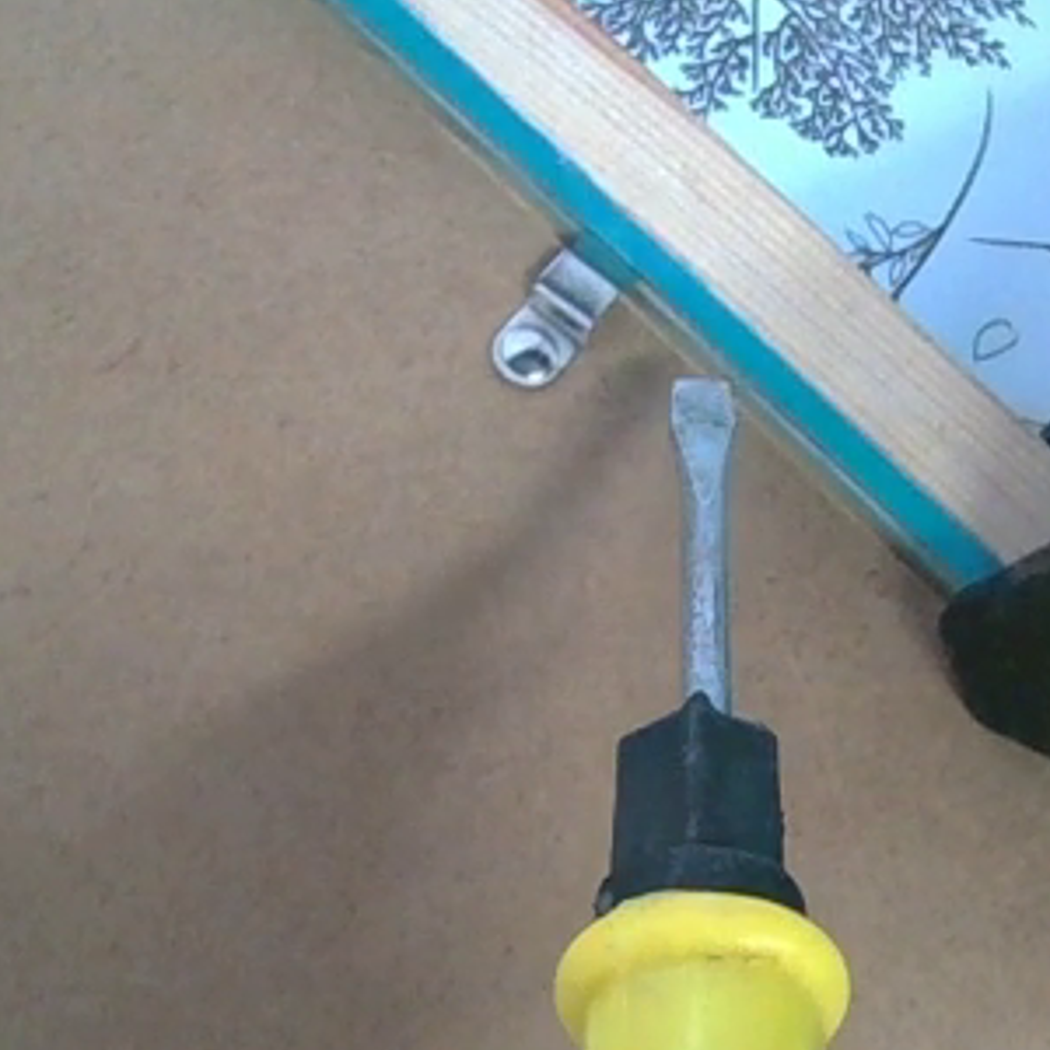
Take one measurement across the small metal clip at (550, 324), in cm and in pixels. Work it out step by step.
True size ≈ 1.6 cm
Edge pixels: (509, 383), (590, 269)
Size in pixels = sqrt((590 - 509)^2 + (383 - 269)^2) = 140 px
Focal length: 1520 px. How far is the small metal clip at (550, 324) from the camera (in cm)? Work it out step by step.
Depth = focal length * true size / size in pixels = 1520 * 1.6 / 140 = 17.4 cm
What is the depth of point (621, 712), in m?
0.152
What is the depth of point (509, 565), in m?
0.153
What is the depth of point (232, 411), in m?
0.151
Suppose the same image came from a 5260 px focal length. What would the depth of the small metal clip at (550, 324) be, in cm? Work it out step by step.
Depth = focal length * true size / size in pixels = 5260 * 1.6 / 140 = 60.1 cm
